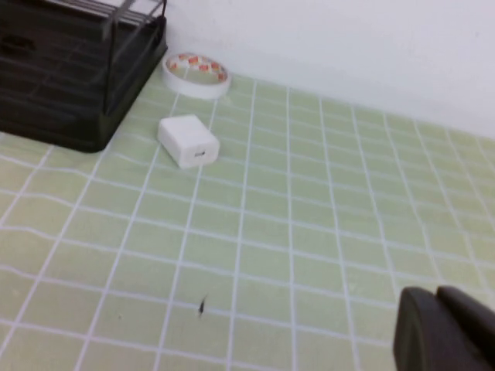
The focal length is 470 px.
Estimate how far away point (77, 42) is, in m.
0.608
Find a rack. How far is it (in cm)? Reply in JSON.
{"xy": [78, 58], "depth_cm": 57.7}
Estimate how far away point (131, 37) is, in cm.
52.4
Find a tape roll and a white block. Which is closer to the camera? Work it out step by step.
Tape roll: at (193, 75), depth: about 64.0 cm
White block: at (184, 137), depth: about 47.9 cm
Comparison: 47.9 < 64.0
Closer: white block
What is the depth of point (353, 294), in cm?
40.9
